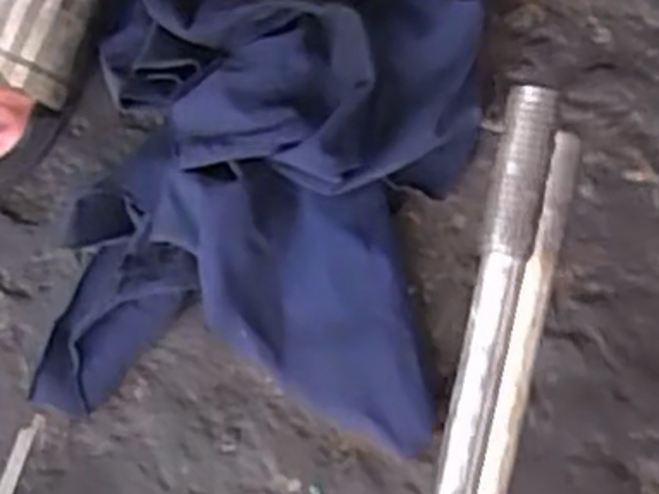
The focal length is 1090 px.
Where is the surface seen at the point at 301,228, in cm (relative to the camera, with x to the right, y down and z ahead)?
(-1.4, -1.0, 56.9)

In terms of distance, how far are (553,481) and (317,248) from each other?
160mm

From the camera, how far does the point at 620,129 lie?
0.616 m

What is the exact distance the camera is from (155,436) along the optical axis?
1.805 ft

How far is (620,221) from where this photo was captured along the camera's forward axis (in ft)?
1.971

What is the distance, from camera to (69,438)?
0.546 m

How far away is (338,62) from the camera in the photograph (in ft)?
1.854

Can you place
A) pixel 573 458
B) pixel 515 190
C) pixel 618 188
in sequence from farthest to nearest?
pixel 618 188, pixel 573 458, pixel 515 190

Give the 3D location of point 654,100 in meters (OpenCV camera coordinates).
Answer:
(0.182, -0.082, 0.623)

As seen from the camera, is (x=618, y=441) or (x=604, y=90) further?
(x=604, y=90)

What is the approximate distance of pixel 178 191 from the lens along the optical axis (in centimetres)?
55.7

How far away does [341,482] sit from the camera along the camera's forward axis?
54.4cm

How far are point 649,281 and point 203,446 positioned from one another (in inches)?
9.72

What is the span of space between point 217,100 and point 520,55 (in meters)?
0.190

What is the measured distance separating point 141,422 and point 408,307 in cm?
14.7

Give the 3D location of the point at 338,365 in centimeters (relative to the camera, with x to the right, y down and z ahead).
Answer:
(0.4, 5.9, 55.2)

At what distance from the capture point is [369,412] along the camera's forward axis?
0.541m

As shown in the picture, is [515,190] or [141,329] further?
[141,329]

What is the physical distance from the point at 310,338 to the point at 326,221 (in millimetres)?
61

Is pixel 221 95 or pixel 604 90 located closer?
pixel 221 95

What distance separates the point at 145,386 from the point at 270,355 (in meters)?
0.066

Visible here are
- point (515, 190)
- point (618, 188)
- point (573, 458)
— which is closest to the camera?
point (515, 190)

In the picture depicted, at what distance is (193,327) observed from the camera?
1.869 feet
